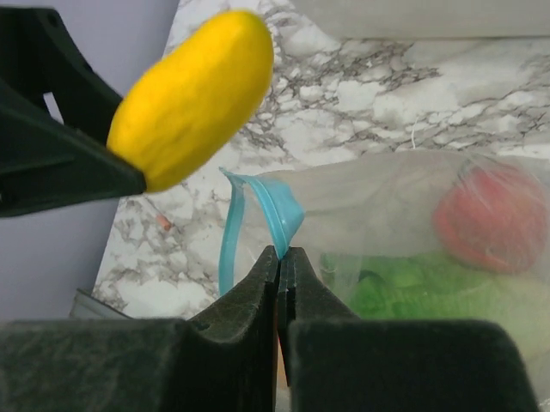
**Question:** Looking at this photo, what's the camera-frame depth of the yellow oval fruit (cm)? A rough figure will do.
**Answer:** 18 cm

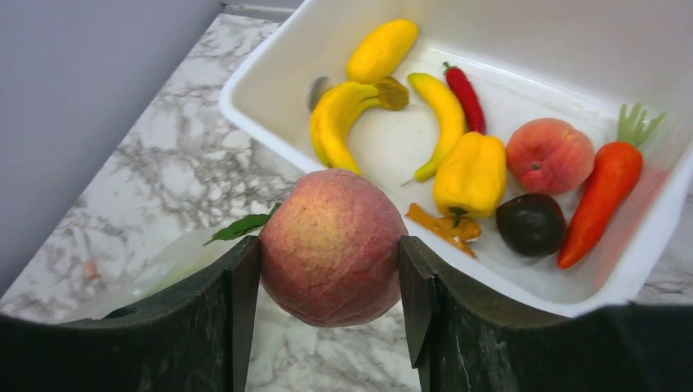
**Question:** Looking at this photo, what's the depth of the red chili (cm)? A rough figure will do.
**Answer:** 44 cm

